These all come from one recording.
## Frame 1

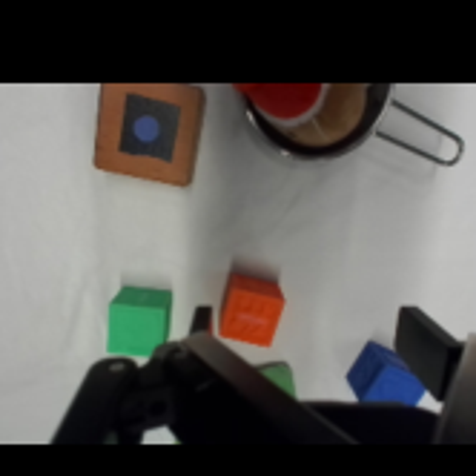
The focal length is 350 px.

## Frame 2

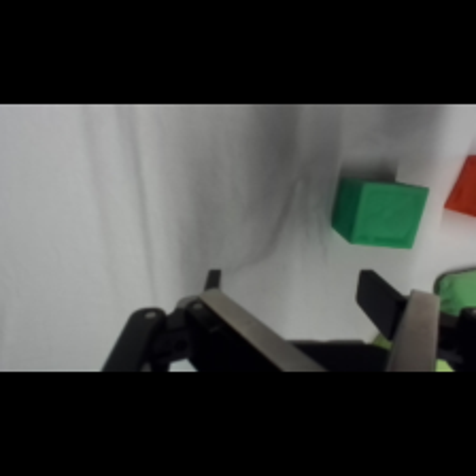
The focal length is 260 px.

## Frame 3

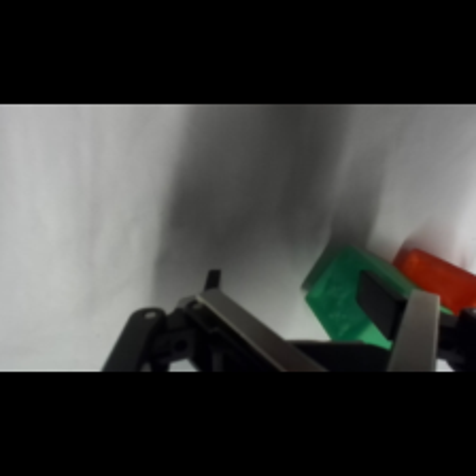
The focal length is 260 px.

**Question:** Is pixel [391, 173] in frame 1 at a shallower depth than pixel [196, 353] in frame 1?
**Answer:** No

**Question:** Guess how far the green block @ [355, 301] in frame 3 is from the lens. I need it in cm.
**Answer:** 15.5 centimetres

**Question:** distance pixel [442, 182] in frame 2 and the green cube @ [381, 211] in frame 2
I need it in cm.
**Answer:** 9.9 centimetres

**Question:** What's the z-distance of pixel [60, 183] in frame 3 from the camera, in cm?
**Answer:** 16.9 centimetres

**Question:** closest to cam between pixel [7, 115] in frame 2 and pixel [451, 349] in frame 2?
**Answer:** Pixel [451, 349] in frame 2

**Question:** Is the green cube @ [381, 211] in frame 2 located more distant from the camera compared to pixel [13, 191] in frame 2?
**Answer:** No

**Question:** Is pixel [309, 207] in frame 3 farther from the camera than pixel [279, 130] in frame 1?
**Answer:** No

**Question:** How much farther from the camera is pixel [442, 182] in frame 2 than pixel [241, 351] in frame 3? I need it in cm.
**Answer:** 17.6 centimetres

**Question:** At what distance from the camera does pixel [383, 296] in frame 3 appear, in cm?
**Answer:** 12.2 centimetres

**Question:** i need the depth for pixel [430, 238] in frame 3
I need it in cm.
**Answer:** 20.3 centimetres

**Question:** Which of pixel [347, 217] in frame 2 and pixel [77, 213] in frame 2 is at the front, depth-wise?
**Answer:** Pixel [347, 217] in frame 2

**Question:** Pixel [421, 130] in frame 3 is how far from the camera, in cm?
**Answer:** 17.9 centimetres

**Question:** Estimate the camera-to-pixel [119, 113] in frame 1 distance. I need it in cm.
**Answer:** 32.0 centimetres

